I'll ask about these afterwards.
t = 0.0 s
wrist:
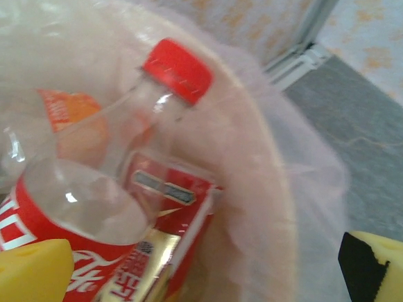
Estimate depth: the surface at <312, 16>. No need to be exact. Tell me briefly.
About 554 millimetres.

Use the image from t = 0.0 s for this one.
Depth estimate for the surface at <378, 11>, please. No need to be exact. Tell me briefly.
Its depth is about 487 millimetres.

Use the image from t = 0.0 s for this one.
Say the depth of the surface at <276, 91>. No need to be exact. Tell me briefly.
About 525 millimetres from the camera.

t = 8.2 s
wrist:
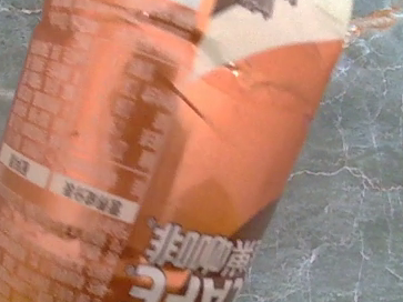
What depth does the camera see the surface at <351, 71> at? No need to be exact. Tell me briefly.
I'd estimate 143 millimetres.

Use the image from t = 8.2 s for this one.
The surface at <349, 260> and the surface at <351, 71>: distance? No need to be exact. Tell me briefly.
Close to 58 millimetres.

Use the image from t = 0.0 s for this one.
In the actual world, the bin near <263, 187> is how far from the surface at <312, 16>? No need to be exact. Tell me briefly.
Roughly 554 millimetres in a straight line.

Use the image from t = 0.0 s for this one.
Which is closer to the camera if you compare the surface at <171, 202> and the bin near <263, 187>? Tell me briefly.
The bin near <263, 187>.

